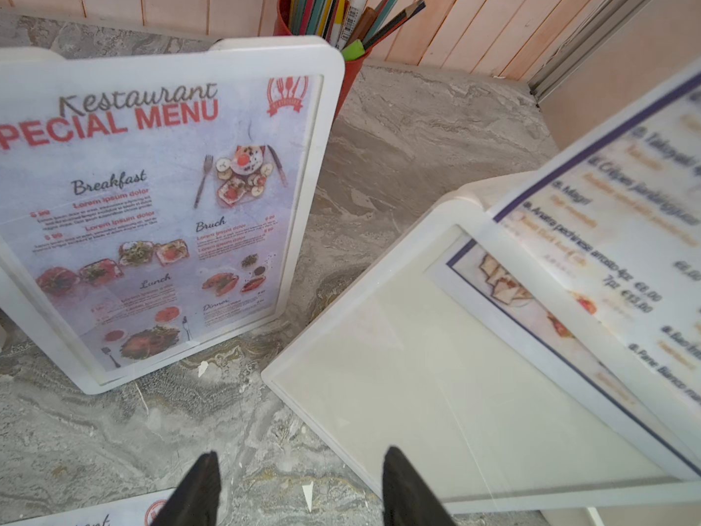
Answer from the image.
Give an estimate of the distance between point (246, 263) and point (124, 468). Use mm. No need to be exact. 169 millimeters.
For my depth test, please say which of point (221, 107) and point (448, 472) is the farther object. Point (448, 472).
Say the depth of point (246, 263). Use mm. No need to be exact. 212 millimeters.
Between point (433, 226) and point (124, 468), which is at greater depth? Point (124, 468).
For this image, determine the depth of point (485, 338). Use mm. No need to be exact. 165 millimeters.
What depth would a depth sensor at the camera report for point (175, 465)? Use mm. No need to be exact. 230 millimeters.
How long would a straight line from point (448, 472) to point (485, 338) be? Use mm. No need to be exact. 116 millimeters.
